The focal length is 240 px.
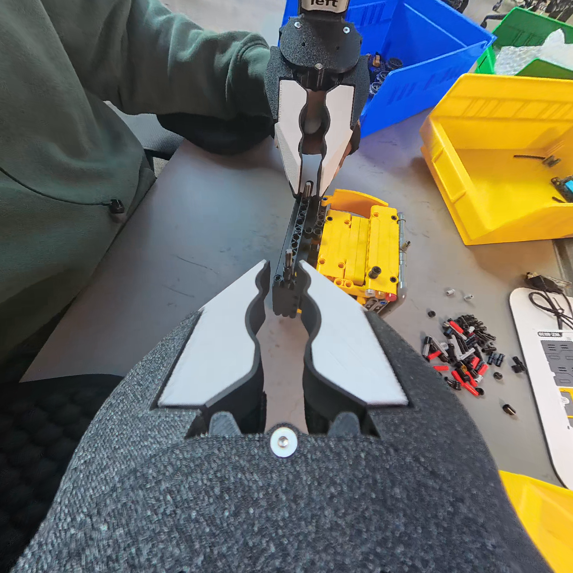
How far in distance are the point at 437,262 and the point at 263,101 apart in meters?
0.31

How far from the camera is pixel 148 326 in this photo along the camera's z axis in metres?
0.24

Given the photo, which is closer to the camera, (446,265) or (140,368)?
(140,368)

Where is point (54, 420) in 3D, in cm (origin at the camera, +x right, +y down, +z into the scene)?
(-17.5, 10.1, 18.2)

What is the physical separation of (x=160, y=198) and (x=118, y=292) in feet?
0.41

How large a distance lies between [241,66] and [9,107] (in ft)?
0.76

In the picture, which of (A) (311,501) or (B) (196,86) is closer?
(A) (311,501)

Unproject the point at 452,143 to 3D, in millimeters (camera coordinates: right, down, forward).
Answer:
(278, -240, 402)

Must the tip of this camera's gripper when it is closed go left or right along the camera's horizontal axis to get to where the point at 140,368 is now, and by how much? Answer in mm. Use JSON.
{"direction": "left", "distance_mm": 44}

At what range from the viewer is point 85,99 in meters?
0.24

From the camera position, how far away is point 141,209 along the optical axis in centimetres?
28.8

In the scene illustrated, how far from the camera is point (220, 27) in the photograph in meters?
1.79

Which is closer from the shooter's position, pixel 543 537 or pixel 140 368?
pixel 140 368

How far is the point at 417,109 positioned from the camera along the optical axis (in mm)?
438

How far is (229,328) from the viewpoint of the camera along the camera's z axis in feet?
0.28

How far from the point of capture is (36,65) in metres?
0.18

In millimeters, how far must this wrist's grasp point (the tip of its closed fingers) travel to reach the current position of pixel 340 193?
118

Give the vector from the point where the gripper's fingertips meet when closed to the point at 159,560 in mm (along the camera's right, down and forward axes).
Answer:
(-20, 57, -115)

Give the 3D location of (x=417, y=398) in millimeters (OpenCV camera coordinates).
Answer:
(35, 30, 64)

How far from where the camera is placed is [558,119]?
15.57 inches

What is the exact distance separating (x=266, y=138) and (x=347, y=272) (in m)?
0.29

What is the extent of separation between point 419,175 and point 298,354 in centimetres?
35.2

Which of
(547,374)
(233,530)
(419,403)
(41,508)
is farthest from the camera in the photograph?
(547,374)

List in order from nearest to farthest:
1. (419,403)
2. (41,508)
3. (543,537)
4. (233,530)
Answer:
(233,530) < (419,403) < (41,508) < (543,537)

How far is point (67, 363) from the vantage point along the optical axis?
0.703 feet

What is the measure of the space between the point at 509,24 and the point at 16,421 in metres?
0.96

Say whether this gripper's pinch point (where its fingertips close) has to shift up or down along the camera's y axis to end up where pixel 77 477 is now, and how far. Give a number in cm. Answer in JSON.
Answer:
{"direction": "down", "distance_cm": 5.3}
